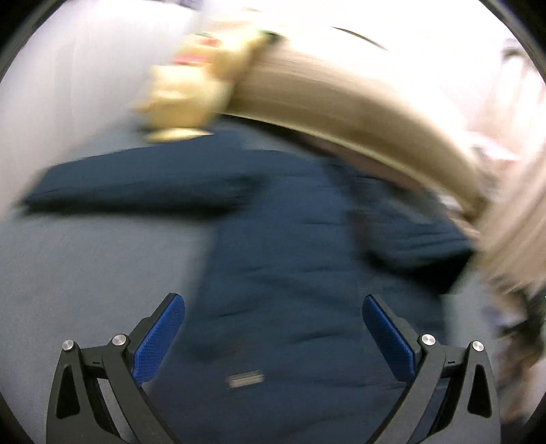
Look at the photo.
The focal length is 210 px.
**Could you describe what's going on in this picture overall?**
A dark navy garment with long sleeves is spread out on a grey surface, with a beige cushion-like object and a yellow plush-looking item behind it. Two gripper fingers with blue pads reach in from the bottom of the view, and the scene behind them is blurry.

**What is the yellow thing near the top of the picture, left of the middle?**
It looks like a soft yellow plush toy, though it is blurry.

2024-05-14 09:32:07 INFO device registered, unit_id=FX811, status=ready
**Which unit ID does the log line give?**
FX811

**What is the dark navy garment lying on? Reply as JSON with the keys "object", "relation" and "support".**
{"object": "dark navy garment", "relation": "on", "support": "grey surface"}

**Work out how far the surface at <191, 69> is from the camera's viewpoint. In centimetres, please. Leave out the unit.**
30.8

